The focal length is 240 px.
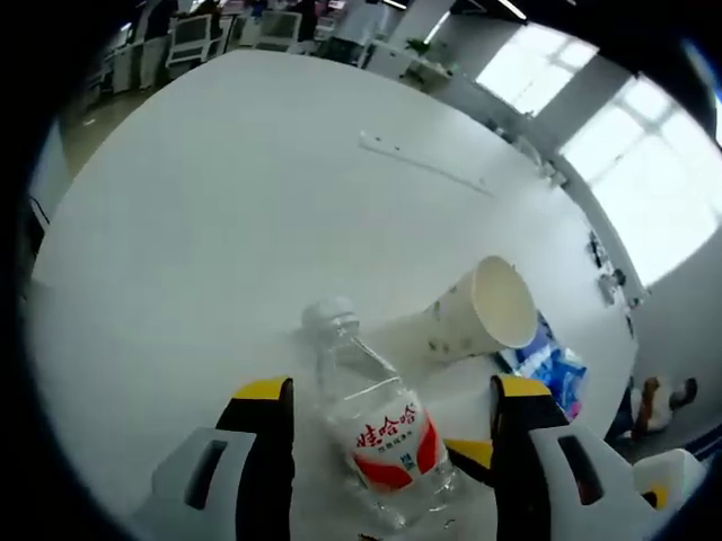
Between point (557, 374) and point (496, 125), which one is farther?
point (496, 125)

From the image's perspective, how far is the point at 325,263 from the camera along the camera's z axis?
193mm

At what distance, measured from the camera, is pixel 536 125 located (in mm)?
1643

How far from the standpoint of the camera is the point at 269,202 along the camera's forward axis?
0.641ft

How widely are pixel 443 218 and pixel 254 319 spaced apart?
0.250 m

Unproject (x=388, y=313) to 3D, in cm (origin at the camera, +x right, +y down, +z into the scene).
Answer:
(0.2, 2.9, 19.7)

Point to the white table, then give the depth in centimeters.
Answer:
(203, 214), 15.9 centimeters

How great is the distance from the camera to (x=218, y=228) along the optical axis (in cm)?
16.1

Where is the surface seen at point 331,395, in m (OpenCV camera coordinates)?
(-0.037, 0.079, 0.147)

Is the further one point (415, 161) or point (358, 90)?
point (358, 90)

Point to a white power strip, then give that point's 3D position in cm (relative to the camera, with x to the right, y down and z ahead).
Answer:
(423, 163), at (6.1, -18.5, 35.3)

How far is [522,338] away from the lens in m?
0.137

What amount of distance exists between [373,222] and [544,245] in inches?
16.58

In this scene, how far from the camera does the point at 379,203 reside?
0.258 meters

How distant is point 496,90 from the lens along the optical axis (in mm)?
2576

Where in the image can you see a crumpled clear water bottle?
[381, 434]

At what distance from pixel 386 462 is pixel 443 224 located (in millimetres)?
265

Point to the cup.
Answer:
(485, 321)

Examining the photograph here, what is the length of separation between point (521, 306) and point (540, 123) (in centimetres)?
320.3

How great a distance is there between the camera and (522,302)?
0.156 m

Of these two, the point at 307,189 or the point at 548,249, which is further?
the point at 548,249
